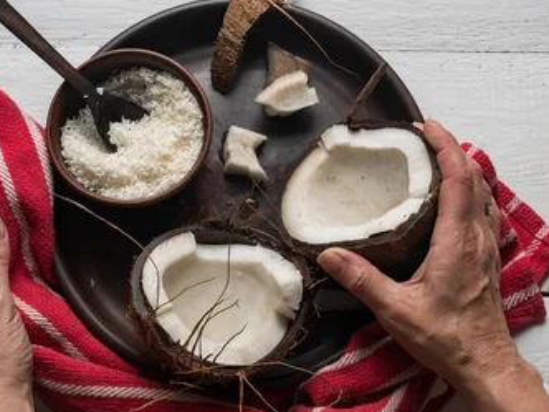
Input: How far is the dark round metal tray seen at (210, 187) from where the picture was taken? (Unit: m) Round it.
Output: I'd estimate 0.93 m.
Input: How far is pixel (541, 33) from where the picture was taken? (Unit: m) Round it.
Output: I'd estimate 0.99 m.
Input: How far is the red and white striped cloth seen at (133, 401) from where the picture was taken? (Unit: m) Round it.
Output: I'd estimate 0.91 m.
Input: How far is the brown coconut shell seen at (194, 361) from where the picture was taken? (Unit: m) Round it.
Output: I'd estimate 0.86 m.
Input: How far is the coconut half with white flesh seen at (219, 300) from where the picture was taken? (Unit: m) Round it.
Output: I'd estimate 0.89 m.
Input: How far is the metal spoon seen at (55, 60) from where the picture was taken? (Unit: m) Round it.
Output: I'd estimate 0.88 m.
